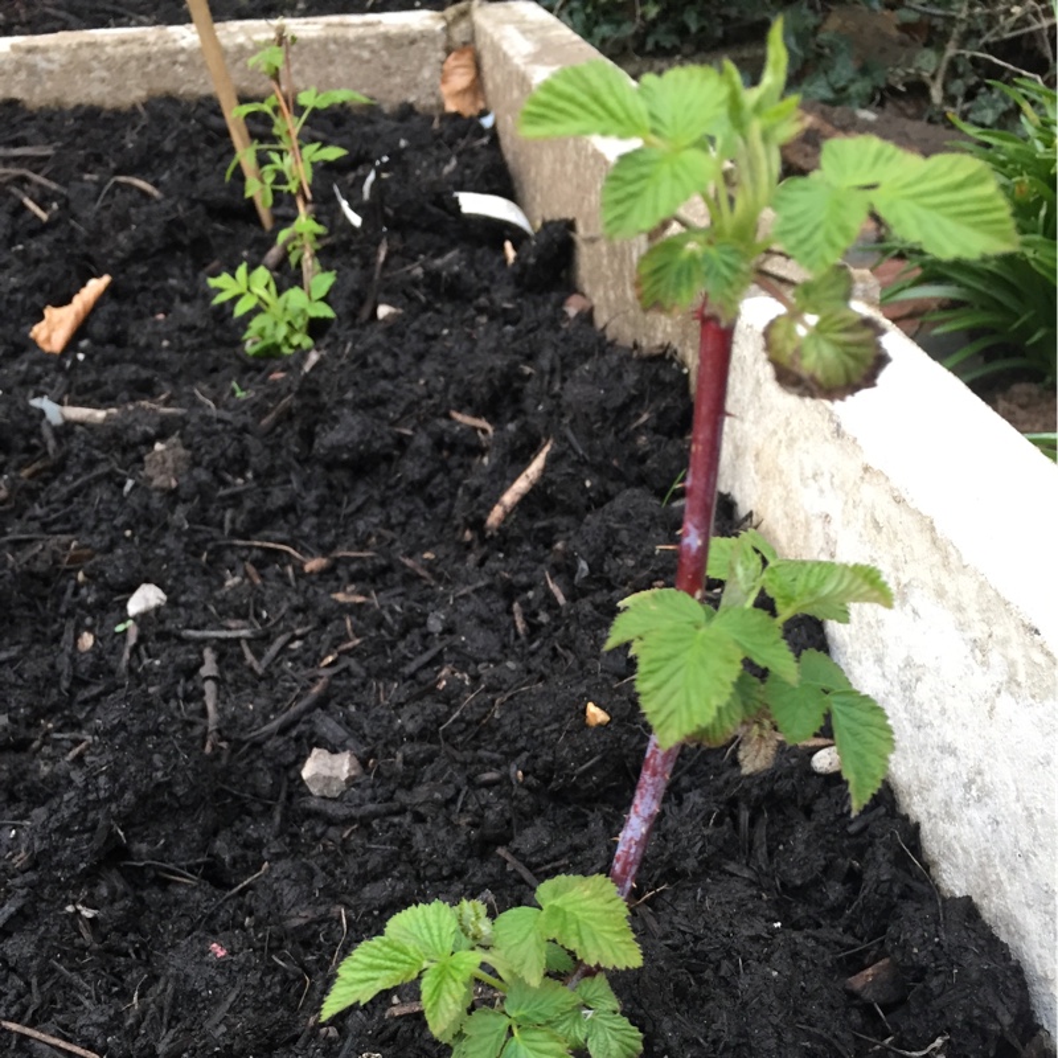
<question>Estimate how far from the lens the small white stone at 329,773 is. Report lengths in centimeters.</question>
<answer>77.0 centimeters.</answer>
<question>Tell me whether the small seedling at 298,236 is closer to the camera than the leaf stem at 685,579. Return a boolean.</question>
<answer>False</answer>
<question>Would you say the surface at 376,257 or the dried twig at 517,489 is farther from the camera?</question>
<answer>The surface at 376,257.</answer>
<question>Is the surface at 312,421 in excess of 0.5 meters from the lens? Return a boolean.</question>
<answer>True</answer>
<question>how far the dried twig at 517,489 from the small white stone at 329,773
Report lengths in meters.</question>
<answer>0.206 meters.</answer>
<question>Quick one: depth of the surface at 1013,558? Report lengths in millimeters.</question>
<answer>636 millimeters.</answer>
